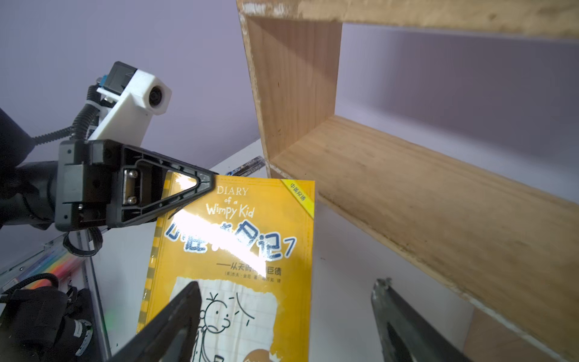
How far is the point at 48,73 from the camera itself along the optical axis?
16.42 inches

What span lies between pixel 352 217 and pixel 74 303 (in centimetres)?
58.1

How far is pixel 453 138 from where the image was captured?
0.455 metres

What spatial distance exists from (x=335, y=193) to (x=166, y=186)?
0.213 meters

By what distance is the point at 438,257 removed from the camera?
0.731 feet

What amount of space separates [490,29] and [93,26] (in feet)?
2.135

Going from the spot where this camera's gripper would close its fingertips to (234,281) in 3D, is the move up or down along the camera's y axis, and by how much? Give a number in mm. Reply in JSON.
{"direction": "down", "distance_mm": 31}

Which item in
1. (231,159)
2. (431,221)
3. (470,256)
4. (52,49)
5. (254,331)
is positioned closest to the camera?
(254,331)

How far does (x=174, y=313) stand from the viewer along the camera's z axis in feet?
0.244

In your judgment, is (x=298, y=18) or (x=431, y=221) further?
(x=431, y=221)

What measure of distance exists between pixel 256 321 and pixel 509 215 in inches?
12.47

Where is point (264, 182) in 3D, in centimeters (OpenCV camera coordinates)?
(-1.8, 0.5, 19.0)

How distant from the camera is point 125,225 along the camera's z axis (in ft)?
0.590

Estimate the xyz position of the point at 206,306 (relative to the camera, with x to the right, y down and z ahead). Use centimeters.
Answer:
(-6.4, 10.0, 16.8)

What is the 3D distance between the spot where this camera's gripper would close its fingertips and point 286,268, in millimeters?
77

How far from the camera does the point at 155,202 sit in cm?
18.2

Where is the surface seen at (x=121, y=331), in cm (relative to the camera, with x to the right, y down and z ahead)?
(-31.2, 27.8, 38.9)

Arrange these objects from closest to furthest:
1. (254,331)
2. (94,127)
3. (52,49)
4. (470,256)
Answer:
(254,331) → (94,127) → (470,256) → (52,49)

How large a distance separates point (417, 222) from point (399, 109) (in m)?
0.361

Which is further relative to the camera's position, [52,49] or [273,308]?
[52,49]

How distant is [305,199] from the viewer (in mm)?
183

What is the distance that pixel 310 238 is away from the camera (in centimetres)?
17.5

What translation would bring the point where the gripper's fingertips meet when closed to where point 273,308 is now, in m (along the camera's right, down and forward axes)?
(-0.009, 0.048, 0.068)

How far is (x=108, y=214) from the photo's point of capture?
176 millimetres

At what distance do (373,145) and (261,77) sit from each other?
0.714 feet

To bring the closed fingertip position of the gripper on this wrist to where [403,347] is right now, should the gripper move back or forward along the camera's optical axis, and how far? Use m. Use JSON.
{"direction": "back", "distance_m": 0.017}

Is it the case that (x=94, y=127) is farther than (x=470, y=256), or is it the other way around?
(x=470, y=256)
